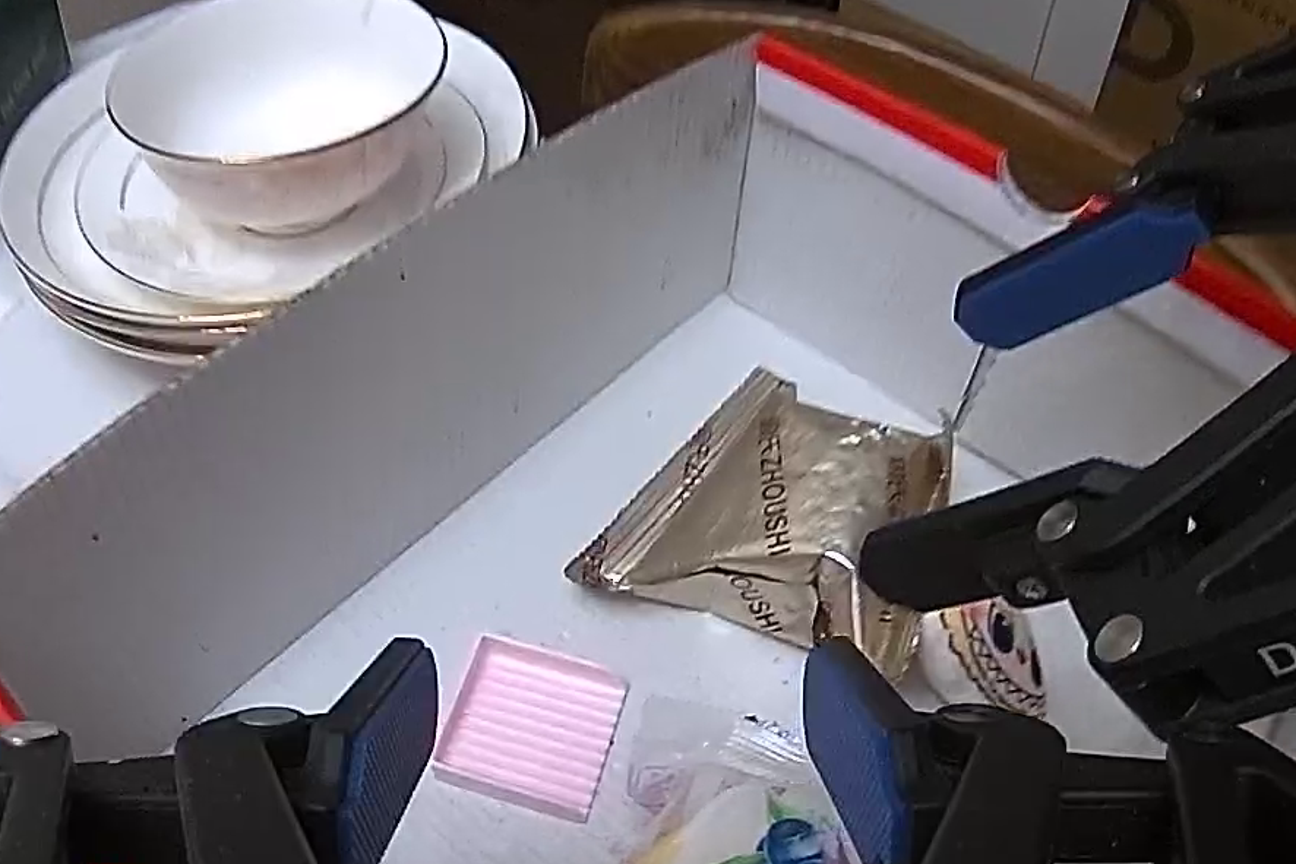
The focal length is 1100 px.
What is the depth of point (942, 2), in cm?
186.8
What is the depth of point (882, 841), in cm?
10.2
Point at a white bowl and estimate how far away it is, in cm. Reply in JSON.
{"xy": [264, 103], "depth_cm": 37.2}
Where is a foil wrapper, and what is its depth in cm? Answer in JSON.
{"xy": [751, 532], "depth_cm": 29.0}
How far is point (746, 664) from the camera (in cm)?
30.2
